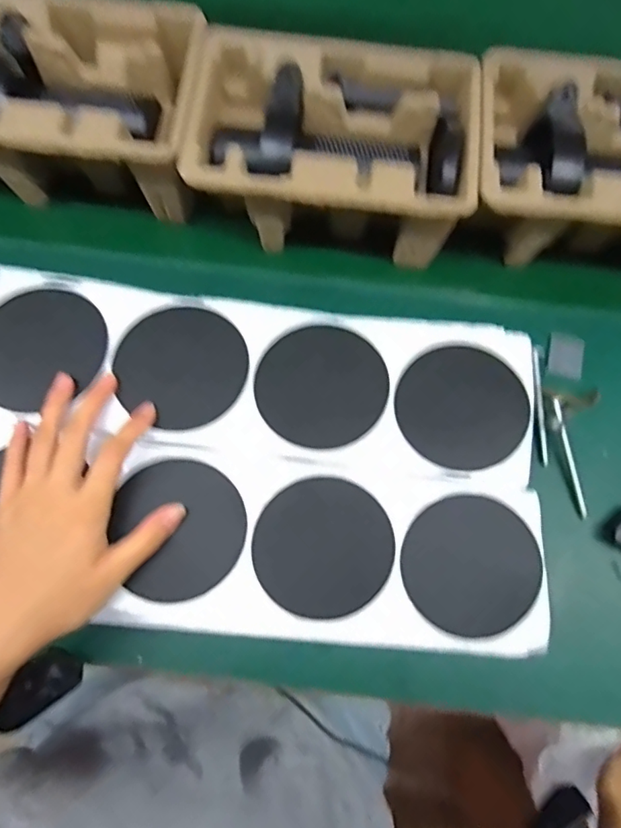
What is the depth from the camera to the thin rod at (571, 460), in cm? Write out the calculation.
Edge pixels: (555, 400), (584, 520)
True size parallel to the image plane ≈ 10.4 cm
Size in the image = √((584 − 555)² + (520 − 400)²) = 123 px
Focal length ≈ 530 px
Depth = focal length × true size / size in the image = 530 × 10.4 / 123 = 44.8 cm
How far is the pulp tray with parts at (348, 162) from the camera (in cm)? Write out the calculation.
Edge pixels: (185, 134), (478, 168)
True size parallel to the image plane ≈ 25.6 cm
Size in the image = √((478 − 185)² + (168 − 134)²) = 295 px
Depth = focal length × true size / size in the image = 530 × 25.6 / 295 = 46.0 cm
